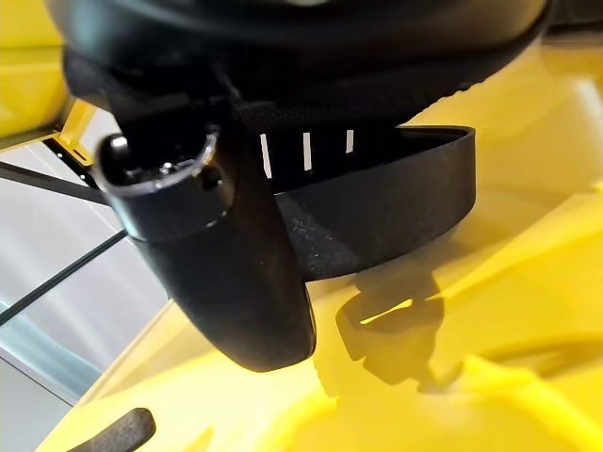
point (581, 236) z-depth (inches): 3
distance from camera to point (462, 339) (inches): 3
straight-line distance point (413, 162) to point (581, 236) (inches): 2
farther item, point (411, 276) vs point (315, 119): point (411, 276)
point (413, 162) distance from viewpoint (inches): 3
